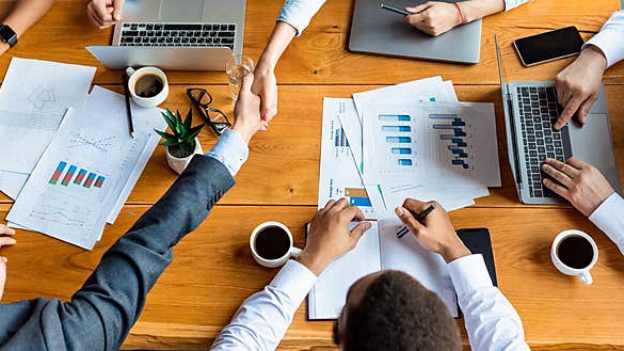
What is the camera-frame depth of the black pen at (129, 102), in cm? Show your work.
Opposite edges: (128, 67), (130, 136)
Physical size across the line of sight ≈ 17.0 cm
Apparent size = √((130 − 128)² + (136 − 67)²) = 69 px
Focal length ≈ 750 px
Depth = focal length × physical size ÷ apparent size = 750 × 17.0 ÷ 69 = 184.8 cm
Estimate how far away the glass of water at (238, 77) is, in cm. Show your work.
Opposite edges: (242, 59), (234, 99)
Physical size across the line of sight ≈ 10.3 cm
Apparent size = √((242 − 234)² + (99 − 59)²) = 41 px
Depth = focal length × physical size ÷ apparent size = 750 × 10.3 ÷ 41 = 188.4 cm
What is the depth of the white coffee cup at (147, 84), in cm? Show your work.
Opposite edges: (127, 87), (168, 87)
Physical size across the line of sight ≈ 10.3 cm
Apparent size = 168 − 127 = 41 px
Depth = focal length × physical size ÷ apparent size = 750 × 10.3 ÷ 41 = 188.4 cm
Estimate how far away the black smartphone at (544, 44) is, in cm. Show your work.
Opposite edges: (517, 54), (583, 38)
Physical size across the line of sight ≈ 16.9 cm
Apparent size = √((583 − 517)² + (54 − 38)²) = 68 px
Depth = focal length × physical size ÷ apparent size = 750 × 16.9 ÷ 68 = 186.4 cm
